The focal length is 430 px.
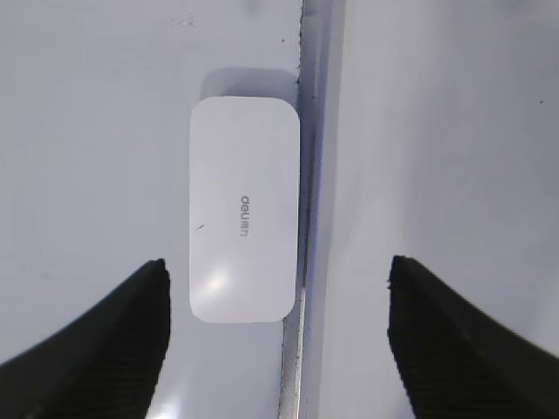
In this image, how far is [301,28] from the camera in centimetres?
26.8

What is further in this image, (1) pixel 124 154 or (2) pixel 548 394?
(1) pixel 124 154

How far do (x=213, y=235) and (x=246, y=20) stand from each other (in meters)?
0.132

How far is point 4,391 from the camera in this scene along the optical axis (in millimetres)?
65

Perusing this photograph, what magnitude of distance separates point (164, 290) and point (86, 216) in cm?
18.4

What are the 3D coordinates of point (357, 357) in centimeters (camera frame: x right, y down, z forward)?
(5.5, 10.4, 31.0)

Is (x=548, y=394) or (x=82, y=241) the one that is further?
(x=82, y=241)

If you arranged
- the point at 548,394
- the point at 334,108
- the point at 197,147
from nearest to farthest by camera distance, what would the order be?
the point at 548,394, the point at 197,147, the point at 334,108

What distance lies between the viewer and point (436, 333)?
3.60 inches

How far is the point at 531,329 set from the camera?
1.049 ft

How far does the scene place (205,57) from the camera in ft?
0.870

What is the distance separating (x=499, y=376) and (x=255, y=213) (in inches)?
7.62

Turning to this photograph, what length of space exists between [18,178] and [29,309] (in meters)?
0.082

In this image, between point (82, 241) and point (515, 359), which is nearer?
point (515, 359)

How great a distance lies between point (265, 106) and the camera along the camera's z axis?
247 millimetres

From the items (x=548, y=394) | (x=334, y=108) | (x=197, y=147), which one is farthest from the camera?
(x=334, y=108)

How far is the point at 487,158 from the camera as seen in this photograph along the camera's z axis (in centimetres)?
29.7

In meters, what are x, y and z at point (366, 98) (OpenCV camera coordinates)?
(0.057, -0.073, 0.283)

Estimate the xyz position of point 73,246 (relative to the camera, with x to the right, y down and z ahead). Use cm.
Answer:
(-12.8, 2.3, 27.5)

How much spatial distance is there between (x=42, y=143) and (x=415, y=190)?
23.9 cm

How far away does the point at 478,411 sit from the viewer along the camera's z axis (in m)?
0.074

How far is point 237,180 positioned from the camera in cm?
25.1

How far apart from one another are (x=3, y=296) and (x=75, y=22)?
0.172 metres
